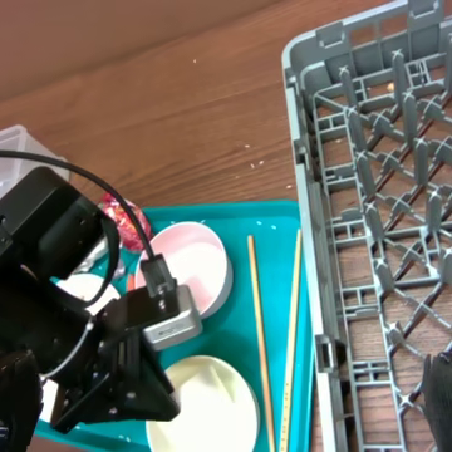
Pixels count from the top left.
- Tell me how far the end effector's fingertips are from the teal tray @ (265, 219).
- About 40.7cm from the teal tray.
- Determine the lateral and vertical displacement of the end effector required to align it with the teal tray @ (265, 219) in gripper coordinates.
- Move the gripper 3.7cm right and 12.9cm down.
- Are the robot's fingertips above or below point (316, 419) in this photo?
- In the photo, the robot's fingertips are above point (316, 419).
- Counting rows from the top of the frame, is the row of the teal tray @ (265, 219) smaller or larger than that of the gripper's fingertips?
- The row number is smaller for the teal tray @ (265, 219).
